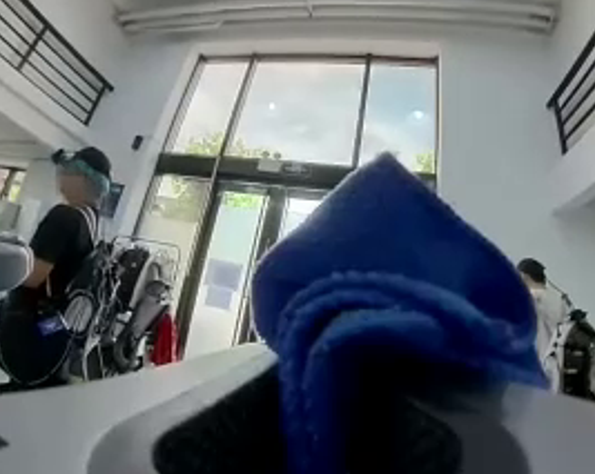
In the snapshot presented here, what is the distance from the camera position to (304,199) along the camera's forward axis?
3.782 meters

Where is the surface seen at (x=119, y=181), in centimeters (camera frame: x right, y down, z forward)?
(-232.9, -66.8, 412.8)

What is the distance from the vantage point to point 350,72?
4015 millimetres

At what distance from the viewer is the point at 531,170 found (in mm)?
2933

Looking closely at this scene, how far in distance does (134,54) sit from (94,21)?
0.820 metres

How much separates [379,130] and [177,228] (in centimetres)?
271.1

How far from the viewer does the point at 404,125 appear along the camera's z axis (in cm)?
366.3

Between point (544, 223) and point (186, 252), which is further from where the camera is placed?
point (186, 252)

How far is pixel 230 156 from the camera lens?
4095mm

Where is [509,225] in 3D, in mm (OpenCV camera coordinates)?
(2034, -58, 2907)

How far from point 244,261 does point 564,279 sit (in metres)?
3.299

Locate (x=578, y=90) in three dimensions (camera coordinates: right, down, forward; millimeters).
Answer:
(2746, -1359, 2449)

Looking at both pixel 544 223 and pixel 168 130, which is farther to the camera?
pixel 168 130

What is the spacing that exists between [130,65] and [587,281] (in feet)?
21.627

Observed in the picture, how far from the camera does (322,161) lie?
3798 mm

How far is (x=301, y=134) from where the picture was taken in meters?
3.948

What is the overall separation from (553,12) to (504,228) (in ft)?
8.809

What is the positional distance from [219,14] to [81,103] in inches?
95.03

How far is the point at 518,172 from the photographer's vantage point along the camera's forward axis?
296.9 cm

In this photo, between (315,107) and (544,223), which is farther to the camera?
(315,107)

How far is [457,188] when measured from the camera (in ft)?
10.222
